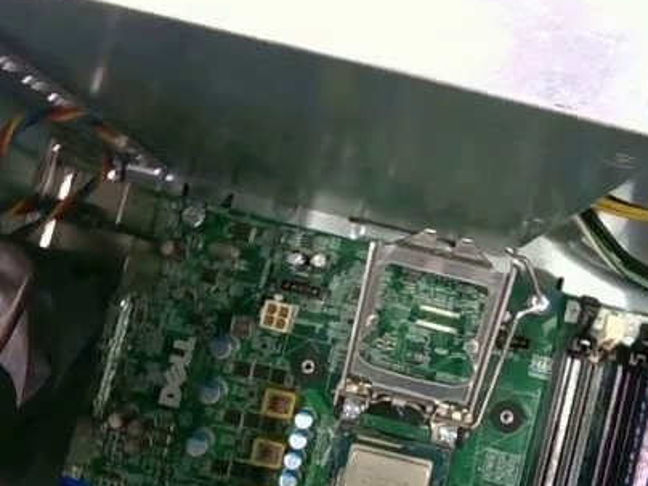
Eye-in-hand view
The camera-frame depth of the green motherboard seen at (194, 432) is 9.1 inches.
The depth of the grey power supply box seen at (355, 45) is 3.9 inches.
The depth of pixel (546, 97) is 3.7 inches.
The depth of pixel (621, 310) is 8.6 inches.
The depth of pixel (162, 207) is 9.7 inches.
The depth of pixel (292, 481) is 8.6 inches.
